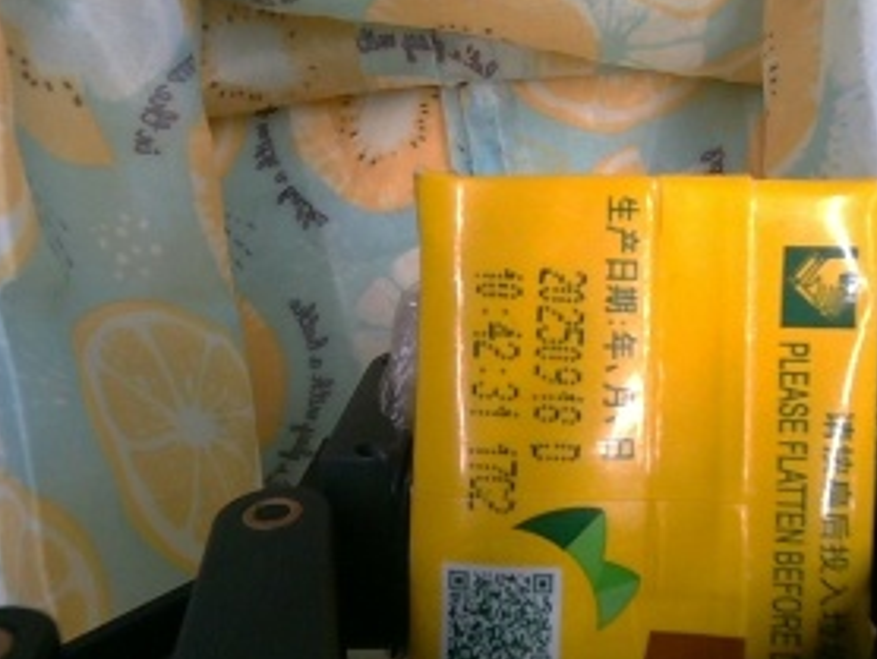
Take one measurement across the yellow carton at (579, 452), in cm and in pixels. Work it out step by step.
True size ≈ 4.5 cm
Opposite edges: (416, 448), (870, 461)
Size in the image = √((870 − 416)² + (461 − 448)²) = 454 px
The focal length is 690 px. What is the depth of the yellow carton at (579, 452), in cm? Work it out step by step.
Distance from the camera = focal length × true size / size in the image = 690 × 4.5 / 454 = 6.8 cm
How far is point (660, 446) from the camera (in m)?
0.066
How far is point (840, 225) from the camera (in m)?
0.066
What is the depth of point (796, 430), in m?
0.067
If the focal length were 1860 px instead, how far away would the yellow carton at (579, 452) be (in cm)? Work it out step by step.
Distance from the camera = focal length × true size / size in the image = 1860 × 4.5 / 454 = 18.4 cm
